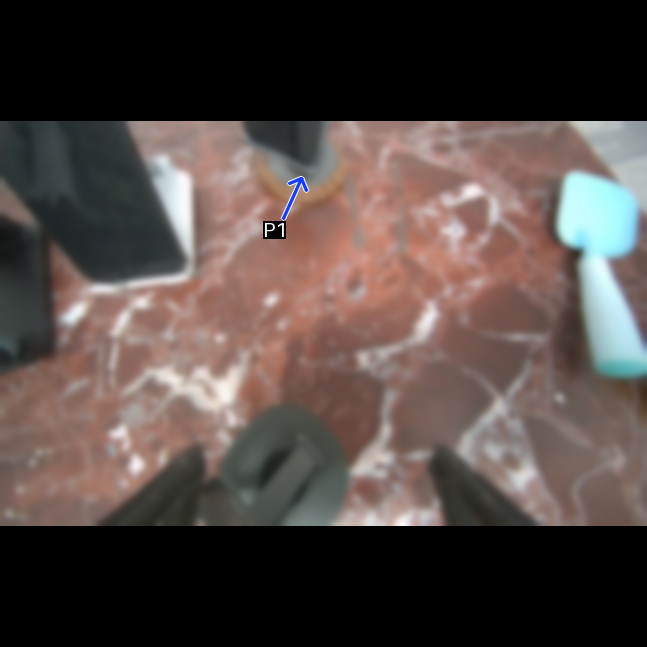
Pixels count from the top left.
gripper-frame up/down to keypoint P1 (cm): up: 10.7
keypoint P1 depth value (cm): 22.2
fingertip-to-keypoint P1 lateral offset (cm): left: 1.1
